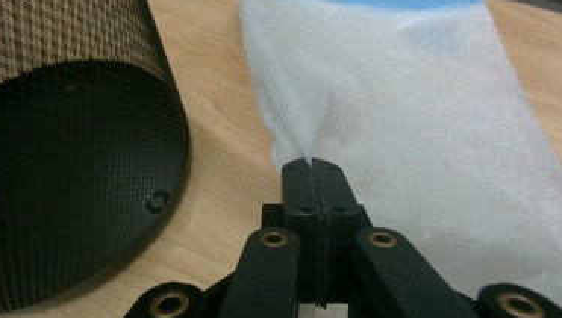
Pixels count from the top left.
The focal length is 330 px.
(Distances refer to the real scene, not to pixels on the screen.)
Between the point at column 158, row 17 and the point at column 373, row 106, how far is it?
Approximately 227 millimetres.
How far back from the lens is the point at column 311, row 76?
Approximately 238 millimetres.
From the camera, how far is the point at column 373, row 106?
Approximately 232 millimetres.
